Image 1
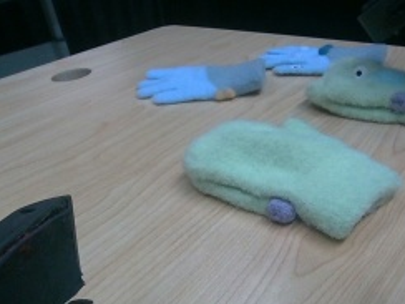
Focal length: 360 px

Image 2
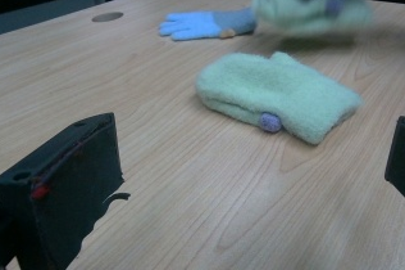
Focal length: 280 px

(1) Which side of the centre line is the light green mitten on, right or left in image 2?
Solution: right
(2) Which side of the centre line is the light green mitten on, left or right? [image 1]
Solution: right
